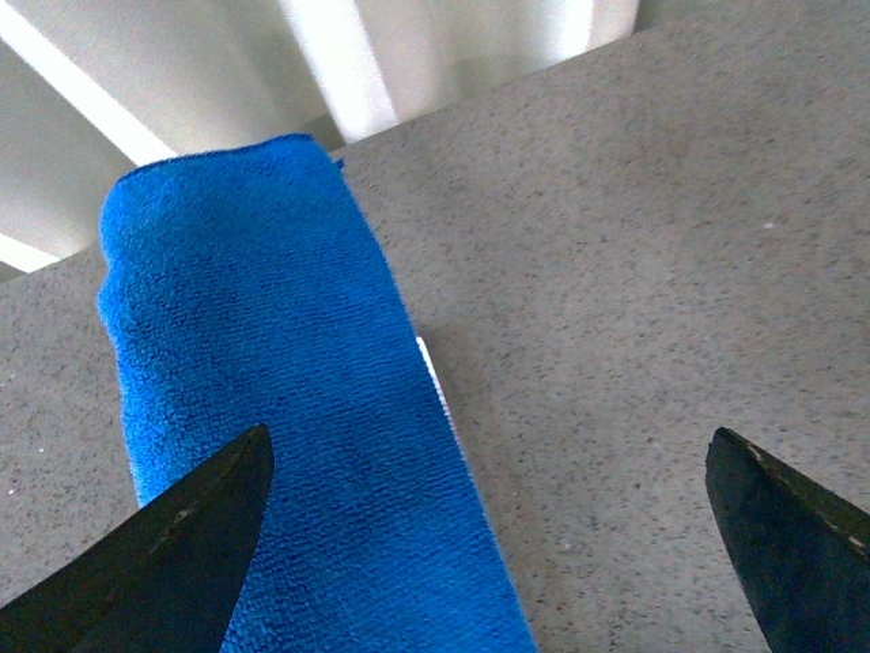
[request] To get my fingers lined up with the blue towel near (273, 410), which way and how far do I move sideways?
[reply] left by 6.3 cm
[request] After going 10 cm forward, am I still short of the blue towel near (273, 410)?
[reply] nope
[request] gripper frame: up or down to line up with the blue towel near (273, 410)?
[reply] down
